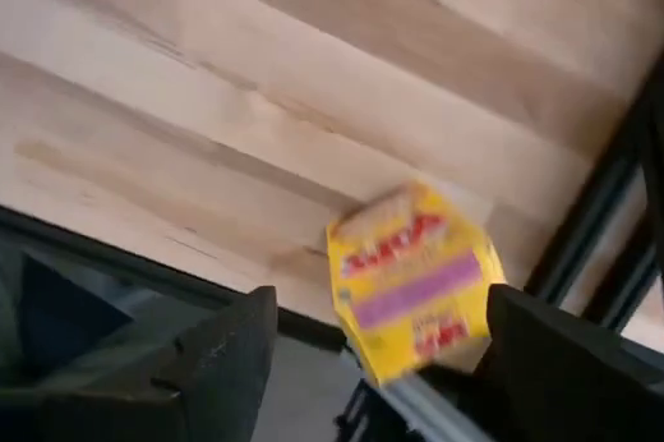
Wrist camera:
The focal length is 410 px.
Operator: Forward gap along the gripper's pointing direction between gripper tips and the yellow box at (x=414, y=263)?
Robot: 8 centimeters
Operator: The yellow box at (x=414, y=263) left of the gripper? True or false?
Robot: false
